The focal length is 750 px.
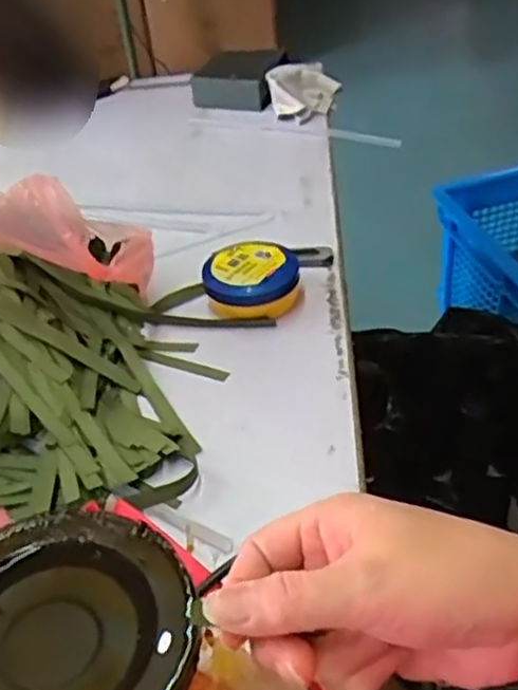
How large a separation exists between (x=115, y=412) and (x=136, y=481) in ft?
0.220

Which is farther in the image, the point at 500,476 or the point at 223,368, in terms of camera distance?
the point at 500,476

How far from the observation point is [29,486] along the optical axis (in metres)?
0.451

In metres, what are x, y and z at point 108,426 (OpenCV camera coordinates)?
(-0.096, 0.052, 0.481)

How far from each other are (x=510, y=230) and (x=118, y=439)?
0.922m

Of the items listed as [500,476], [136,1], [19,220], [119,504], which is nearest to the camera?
[119,504]

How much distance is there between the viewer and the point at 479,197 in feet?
3.783

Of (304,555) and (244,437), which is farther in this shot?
(244,437)

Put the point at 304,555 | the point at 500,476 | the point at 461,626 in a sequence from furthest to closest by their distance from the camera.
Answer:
the point at 500,476
the point at 304,555
the point at 461,626

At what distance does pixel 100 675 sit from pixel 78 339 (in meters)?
0.294

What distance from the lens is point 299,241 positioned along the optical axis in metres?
0.649

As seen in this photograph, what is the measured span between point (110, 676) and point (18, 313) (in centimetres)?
31.1

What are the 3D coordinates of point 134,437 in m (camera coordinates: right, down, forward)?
(-0.078, 0.058, 0.471)

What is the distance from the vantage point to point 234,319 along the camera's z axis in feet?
1.842

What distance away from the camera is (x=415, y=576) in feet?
0.863

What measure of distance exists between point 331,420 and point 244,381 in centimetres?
7.1

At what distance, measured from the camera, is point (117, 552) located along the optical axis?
318 millimetres

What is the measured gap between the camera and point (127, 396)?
0.510m

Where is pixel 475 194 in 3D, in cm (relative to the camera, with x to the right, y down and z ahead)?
(32.8, -22.8, 114.9)

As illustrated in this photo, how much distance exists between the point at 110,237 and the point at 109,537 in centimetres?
30.5

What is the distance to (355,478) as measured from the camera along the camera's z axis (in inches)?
17.48

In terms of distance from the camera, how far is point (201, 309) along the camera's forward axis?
1.864 feet

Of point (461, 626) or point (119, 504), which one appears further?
point (119, 504)
